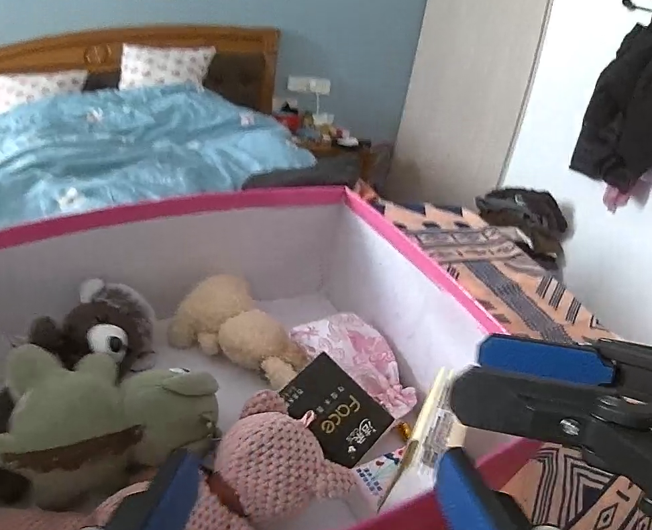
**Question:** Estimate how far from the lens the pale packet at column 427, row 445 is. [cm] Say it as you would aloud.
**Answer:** sixteen centimetres

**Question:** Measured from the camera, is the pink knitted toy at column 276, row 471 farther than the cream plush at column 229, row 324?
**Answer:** no

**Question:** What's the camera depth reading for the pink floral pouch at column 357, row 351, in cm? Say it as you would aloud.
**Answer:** twenty-seven centimetres

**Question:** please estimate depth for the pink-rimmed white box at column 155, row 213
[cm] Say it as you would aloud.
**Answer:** twenty-seven centimetres

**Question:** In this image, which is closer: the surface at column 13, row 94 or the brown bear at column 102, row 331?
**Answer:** the brown bear at column 102, row 331

